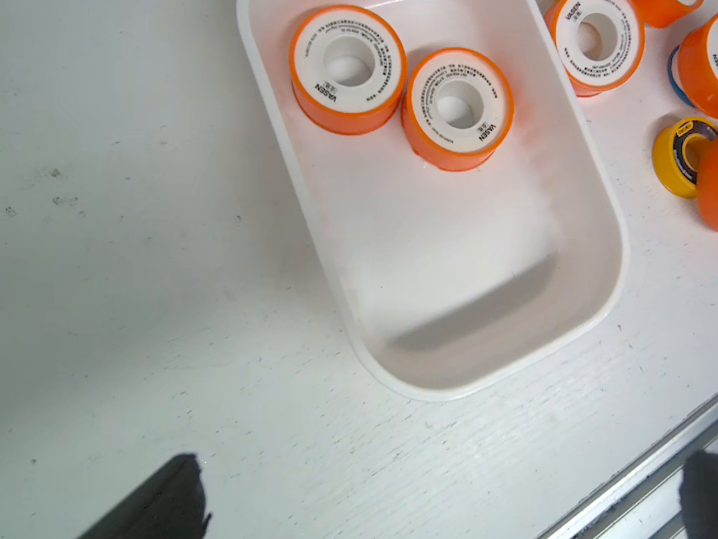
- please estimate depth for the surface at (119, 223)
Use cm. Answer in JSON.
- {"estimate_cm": 29.9}
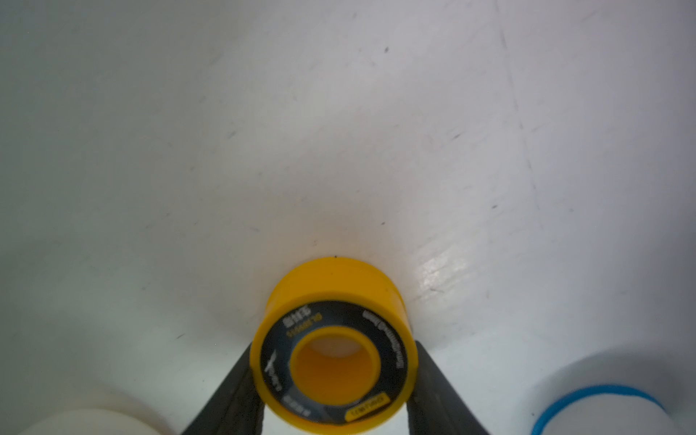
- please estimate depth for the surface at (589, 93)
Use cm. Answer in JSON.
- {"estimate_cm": 6.9}
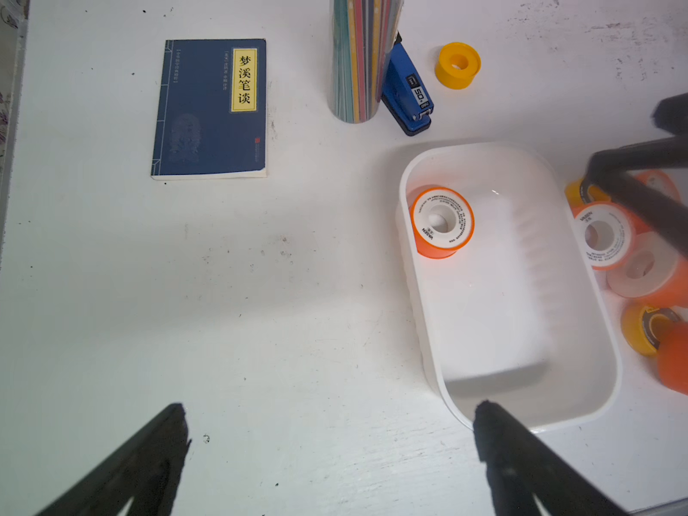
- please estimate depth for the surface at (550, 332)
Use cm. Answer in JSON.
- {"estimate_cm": 30.7}
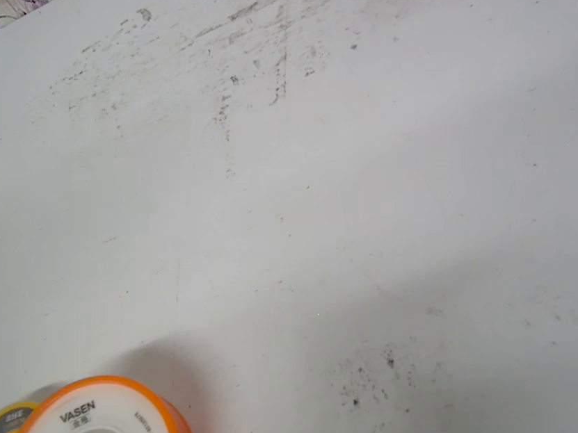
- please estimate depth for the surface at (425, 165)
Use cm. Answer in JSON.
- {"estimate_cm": 24.1}
